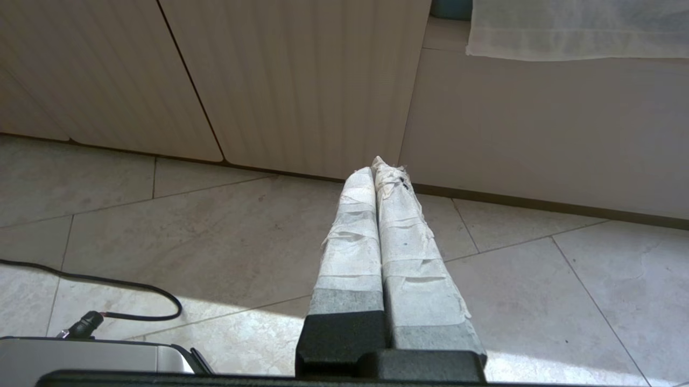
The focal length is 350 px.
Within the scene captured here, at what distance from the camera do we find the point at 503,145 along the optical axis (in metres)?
0.706

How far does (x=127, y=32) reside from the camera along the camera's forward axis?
59.8 centimetres

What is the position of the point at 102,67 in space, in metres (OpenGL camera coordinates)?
(-0.485, 0.255, -0.678)

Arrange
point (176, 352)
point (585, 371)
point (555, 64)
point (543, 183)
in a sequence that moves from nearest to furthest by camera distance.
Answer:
point (176, 352)
point (555, 64)
point (585, 371)
point (543, 183)

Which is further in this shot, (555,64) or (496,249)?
(496,249)

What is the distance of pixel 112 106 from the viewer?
30.33 inches

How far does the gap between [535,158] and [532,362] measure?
0.409m

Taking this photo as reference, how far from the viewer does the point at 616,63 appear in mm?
523

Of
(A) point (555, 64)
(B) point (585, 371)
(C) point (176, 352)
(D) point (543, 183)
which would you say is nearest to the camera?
(C) point (176, 352)

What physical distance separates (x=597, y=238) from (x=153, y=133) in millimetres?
1113

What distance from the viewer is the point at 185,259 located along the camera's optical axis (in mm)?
784

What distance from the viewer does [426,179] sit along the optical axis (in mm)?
842

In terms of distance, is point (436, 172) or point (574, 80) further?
point (436, 172)

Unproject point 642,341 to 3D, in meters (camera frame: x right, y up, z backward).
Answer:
(0.601, -0.295, -0.690)

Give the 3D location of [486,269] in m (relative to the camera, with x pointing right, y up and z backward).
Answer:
(0.322, -0.168, -0.787)

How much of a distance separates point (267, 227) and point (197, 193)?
219 millimetres

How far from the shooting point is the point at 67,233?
81.9cm

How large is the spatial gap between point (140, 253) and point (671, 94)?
1073 mm

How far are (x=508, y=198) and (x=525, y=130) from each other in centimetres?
23.6

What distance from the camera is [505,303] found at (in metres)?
0.741

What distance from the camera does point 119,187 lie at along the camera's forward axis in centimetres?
89.8

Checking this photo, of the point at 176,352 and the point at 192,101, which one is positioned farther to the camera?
the point at 192,101

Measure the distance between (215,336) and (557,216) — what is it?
2.795 ft
